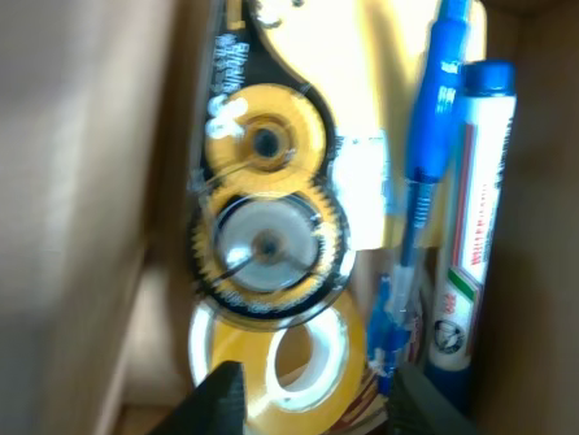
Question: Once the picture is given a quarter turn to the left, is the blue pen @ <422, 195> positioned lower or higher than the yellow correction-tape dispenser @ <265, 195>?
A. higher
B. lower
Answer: A

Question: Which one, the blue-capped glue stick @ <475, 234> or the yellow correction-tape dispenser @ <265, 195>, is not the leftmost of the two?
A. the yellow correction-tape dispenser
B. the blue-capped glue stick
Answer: B

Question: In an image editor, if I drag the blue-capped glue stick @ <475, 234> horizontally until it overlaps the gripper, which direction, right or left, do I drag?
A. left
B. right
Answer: A

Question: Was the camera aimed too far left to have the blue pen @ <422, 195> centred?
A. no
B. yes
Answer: B

